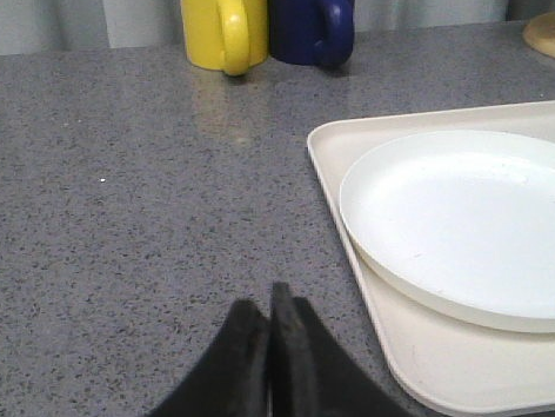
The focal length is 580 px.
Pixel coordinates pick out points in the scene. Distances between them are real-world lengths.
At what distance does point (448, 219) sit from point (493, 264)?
0.04 metres

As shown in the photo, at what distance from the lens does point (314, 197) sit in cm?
39.6

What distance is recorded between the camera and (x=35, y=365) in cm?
28.1

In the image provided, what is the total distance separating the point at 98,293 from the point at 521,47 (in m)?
0.51

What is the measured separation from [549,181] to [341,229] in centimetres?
15.5

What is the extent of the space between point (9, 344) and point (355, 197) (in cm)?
21.8

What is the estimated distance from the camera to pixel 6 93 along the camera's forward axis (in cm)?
55.0

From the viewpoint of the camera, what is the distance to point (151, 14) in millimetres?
632

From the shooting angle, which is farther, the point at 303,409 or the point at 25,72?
the point at 25,72

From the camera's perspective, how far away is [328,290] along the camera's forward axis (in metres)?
0.32

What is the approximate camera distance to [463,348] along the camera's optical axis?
283mm

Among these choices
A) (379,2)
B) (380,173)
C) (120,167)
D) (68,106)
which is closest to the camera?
(380,173)

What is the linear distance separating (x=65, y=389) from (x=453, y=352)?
184 mm

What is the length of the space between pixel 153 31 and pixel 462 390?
1.707 feet

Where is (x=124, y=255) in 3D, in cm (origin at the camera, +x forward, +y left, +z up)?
(34.8, 9.3, -2.8)

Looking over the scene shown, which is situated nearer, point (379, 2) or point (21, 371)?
point (21, 371)

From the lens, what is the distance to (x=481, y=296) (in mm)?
310

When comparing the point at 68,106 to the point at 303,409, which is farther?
the point at 68,106

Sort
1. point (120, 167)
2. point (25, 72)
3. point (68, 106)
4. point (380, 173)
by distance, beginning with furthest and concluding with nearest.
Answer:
1. point (25, 72)
2. point (68, 106)
3. point (120, 167)
4. point (380, 173)

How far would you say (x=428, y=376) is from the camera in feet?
0.89

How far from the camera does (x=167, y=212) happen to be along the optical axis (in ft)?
1.26

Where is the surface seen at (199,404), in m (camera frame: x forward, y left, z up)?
(0.076, 0.010, -0.026)

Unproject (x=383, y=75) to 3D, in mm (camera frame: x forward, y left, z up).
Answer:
(562, -103, 128)
